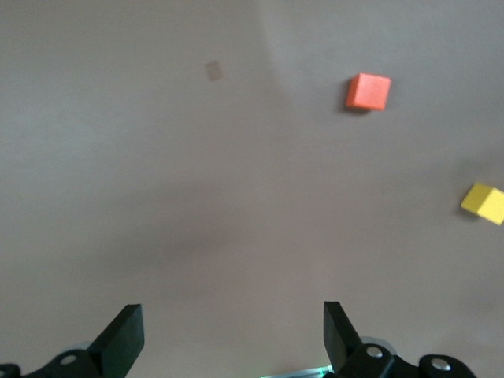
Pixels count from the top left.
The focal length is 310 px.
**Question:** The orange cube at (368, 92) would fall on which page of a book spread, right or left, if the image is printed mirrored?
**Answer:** Left.

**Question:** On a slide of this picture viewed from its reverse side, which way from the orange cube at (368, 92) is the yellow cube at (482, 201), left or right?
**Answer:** Left.

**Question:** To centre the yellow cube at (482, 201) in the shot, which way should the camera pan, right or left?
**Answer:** Right.

